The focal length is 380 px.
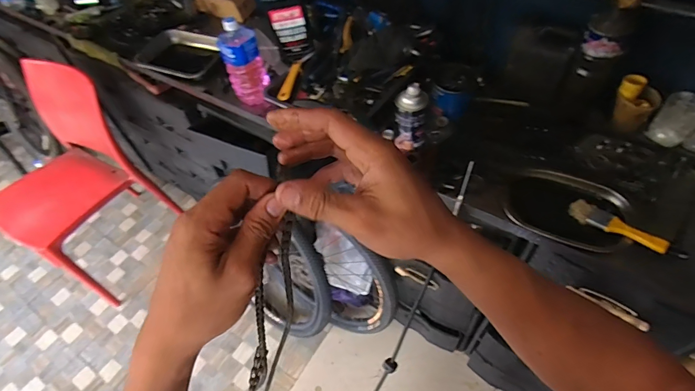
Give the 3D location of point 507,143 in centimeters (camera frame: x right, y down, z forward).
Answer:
(35.1, -11.4, 83.7)

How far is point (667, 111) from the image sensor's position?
778 millimetres

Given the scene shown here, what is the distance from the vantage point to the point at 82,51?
1.29 m

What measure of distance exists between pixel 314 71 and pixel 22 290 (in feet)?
5.67

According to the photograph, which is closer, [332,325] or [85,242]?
[332,325]

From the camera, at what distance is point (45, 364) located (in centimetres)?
151.4

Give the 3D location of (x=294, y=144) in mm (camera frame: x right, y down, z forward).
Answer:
(-42, -41, 306)

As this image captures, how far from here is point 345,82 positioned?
0.87m

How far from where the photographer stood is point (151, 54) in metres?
1.19

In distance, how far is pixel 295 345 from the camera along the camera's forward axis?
58.19 inches

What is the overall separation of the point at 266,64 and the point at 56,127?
1.08 m

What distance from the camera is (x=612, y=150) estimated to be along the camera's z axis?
2.600 ft

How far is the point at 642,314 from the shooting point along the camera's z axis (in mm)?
684

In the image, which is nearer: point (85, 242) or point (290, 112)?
point (290, 112)

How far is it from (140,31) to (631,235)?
1398 millimetres

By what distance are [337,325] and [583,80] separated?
3.641 feet

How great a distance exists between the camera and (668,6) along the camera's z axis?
0.67m

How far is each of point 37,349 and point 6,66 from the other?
57.76 inches

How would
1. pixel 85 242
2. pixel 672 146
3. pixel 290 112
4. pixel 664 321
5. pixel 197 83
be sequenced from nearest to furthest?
pixel 290 112, pixel 664 321, pixel 672 146, pixel 197 83, pixel 85 242

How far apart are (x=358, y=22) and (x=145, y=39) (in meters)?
0.71

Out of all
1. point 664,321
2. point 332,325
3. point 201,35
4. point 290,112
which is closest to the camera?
point 290,112

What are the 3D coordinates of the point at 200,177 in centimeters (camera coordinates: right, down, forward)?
(-60.0, -7.2, 155.4)
